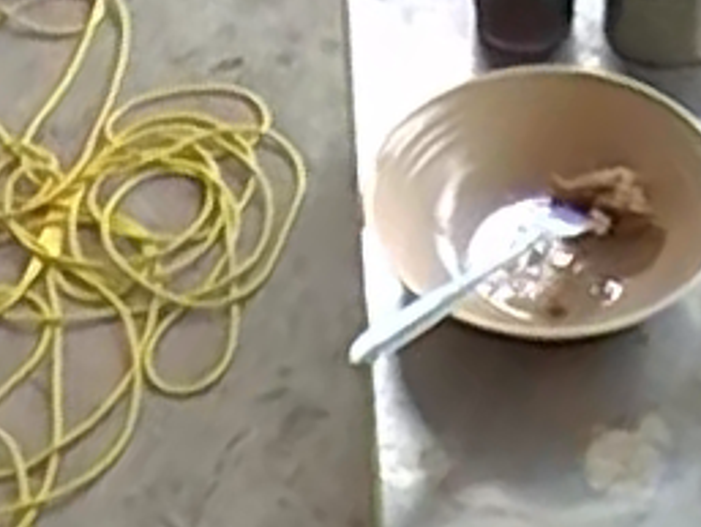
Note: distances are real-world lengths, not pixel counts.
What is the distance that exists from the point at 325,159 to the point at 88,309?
0.324 metres

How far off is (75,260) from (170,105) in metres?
0.254

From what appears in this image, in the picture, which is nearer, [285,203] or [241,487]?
[241,487]

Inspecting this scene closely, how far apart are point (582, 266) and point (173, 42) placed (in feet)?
4.531

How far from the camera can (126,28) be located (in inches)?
79.92

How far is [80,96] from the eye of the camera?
1.965m

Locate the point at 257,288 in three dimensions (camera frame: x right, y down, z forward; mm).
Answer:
(-100, 26, 1731)

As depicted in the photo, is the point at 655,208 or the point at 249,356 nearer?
the point at 655,208

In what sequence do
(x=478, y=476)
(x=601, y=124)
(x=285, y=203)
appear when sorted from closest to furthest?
1. (x=478, y=476)
2. (x=601, y=124)
3. (x=285, y=203)

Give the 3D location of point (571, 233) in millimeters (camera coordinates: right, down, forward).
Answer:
(106, -14, 743)

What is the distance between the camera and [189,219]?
5.970 feet

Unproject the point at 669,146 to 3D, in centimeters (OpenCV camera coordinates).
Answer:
(15.5, -5.7, 74.3)

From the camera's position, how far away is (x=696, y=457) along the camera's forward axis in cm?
67.9

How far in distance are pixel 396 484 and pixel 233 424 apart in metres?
0.990

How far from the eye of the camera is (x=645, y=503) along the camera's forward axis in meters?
0.665

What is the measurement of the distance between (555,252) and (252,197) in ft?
3.590

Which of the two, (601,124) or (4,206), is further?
(4,206)

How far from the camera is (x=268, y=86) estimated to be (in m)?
2.024

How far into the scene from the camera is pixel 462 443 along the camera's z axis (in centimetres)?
69.3

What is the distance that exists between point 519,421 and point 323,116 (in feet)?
4.161

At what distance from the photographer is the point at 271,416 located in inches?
64.82

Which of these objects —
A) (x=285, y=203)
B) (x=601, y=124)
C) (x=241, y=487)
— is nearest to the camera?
(x=601, y=124)

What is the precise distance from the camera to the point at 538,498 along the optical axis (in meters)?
0.673
